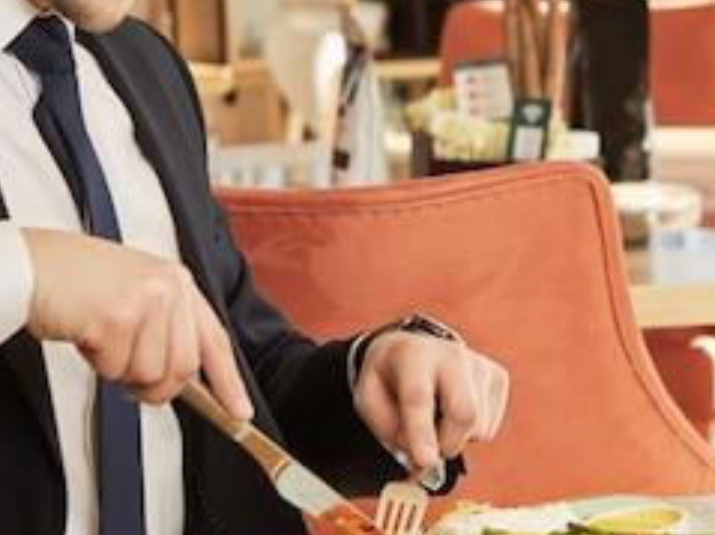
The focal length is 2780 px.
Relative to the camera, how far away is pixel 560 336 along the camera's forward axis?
2.72m

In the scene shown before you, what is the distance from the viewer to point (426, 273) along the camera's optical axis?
2.67m

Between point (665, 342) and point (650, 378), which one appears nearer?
point (650, 378)

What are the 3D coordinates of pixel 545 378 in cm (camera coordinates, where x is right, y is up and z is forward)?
(18, -11, 274)

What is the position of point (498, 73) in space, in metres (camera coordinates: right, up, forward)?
(0.19, 0.26, 3.74)

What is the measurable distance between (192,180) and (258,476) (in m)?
0.24

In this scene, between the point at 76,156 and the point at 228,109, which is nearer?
the point at 76,156

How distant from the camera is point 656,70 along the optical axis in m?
5.16

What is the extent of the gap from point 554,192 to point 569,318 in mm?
152

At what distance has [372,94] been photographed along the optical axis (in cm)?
365

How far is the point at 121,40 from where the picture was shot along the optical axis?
2098mm

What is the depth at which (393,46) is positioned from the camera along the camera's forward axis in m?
7.73

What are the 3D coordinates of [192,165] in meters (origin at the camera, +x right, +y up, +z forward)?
(-0.12, 0.08, 2.08)

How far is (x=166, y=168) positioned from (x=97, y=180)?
11 cm

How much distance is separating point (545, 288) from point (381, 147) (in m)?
1.02

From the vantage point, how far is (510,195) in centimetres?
263

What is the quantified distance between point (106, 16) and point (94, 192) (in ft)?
0.41

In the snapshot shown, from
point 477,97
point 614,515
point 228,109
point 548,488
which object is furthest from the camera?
point 228,109

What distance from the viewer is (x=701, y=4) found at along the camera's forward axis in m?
5.17

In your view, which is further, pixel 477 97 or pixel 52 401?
pixel 477 97

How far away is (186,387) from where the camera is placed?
1.66 meters

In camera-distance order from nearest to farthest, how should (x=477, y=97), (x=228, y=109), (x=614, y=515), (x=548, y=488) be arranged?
(x=614, y=515)
(x=548, y=488)
(x=477, y=97)
(x=228, y=109)

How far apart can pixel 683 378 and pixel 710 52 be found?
1.09 m
